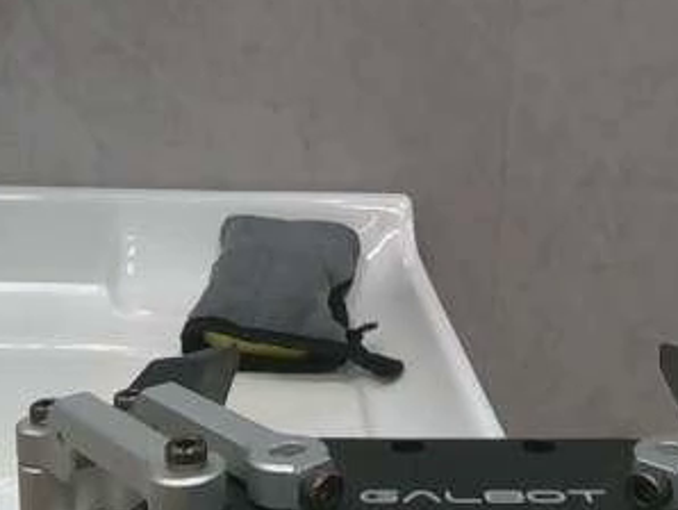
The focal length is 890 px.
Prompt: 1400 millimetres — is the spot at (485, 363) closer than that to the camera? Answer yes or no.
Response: Yes.

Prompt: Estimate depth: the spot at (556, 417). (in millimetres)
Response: 790 millimetres.

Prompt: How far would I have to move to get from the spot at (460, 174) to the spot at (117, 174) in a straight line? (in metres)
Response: 0.268 metres.

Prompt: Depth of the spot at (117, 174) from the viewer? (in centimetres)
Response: 68.7 centimetres.

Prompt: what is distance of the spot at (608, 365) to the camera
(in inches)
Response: 30.7 inches.

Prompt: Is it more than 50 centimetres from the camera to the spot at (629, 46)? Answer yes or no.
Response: Yes.

